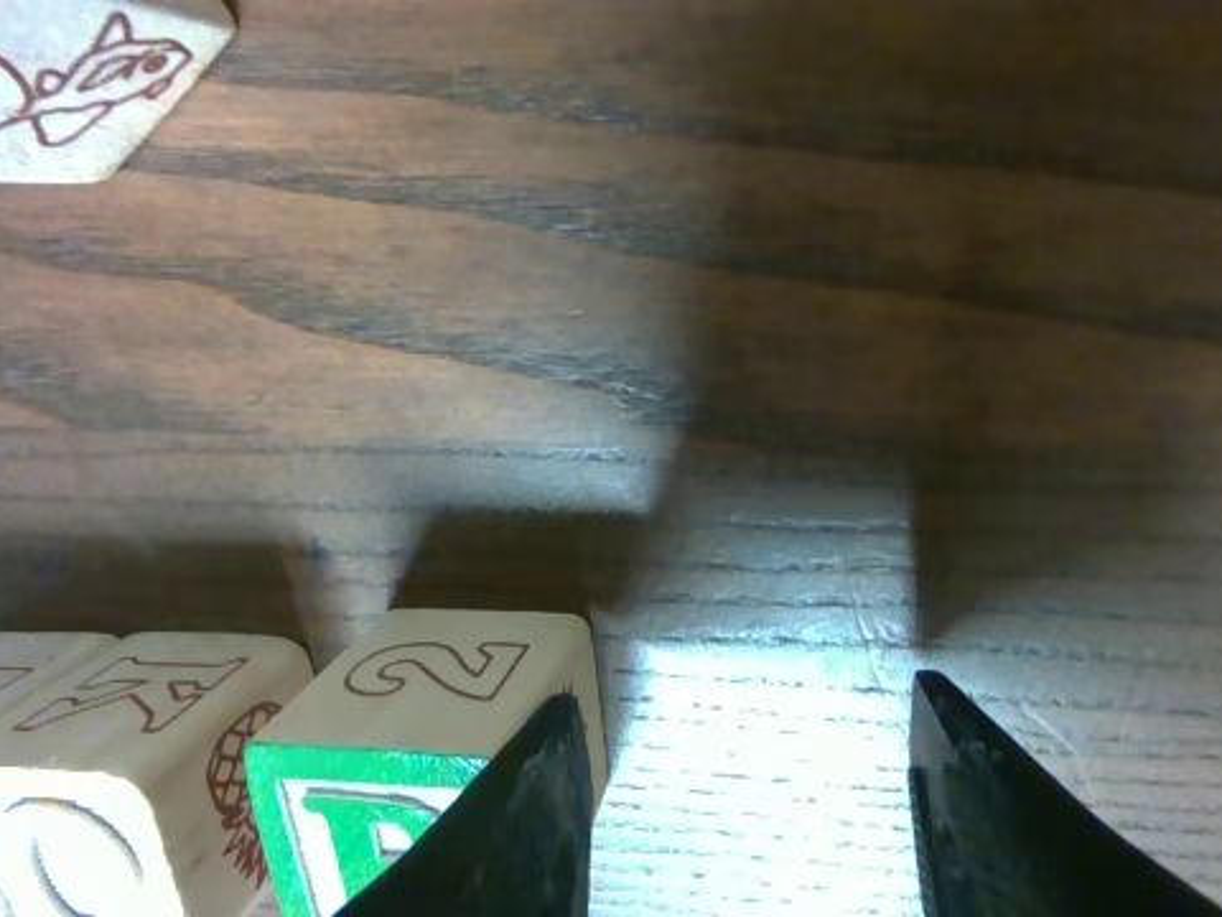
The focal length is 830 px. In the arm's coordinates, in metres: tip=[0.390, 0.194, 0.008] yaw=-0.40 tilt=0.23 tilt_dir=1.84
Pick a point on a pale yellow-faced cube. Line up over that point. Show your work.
Pale yellow-faced cube: pixel (54, 80)
Spot straight below the gripper: (739, 685)
Error right in the picture ≈ -0.067 m
Error up in the picture ≈ 0.073 m
Picture right, in the arm's axes = (cos(yaw), sin(yaw)) = (cos(-0.40), sin(-0.40)) = (0.921, -0.389)
Picture up, in the arm's axes = (-sin(yaw), cos(yaw)) = (0.389, 0.921)
Move = error right × picture right + error up × picture up = -0.067 × (0.921, -0.389) + 0.073 × (0.389, 0.921) = (-0.033, 0.093) m
Goal = tip + move = (0.390, 0.194) + (-0.033, 0.093) = (0.357, 0.287) m
Distance to move = √((-0.033)² + 0.093²) = 0.099 m
Lined up to begin with (within 0.02 m)? 0.099 ≥ 0.02, so no
